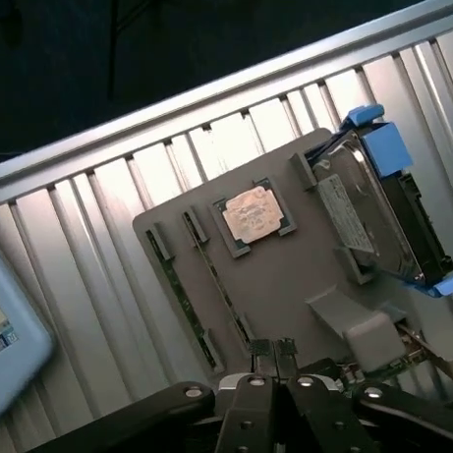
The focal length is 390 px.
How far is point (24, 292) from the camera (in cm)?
34.0
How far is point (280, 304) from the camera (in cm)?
36.2
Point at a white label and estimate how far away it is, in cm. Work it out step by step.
Location: (337, 201)
Opposite edges: (325, 178), (360, 249)
Span in the image = √((360 - 325)² + (249 - 178)²) = 79 px
Real span ≈ 6.2 cm
Distance = focal length × real span / span in the image = 390 × 6.2 / 79 = 30.6 cm
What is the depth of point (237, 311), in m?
0.361
